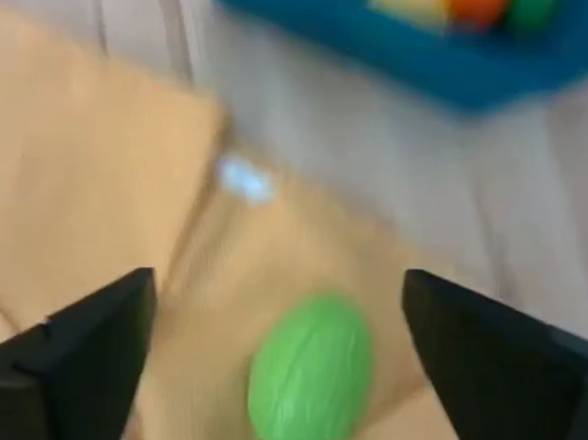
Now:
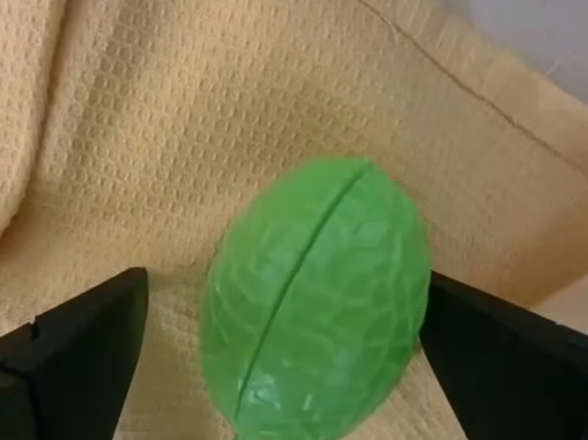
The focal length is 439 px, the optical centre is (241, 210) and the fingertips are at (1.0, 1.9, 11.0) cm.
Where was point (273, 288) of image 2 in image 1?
[291, 356]
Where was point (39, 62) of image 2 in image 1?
[173, 250]
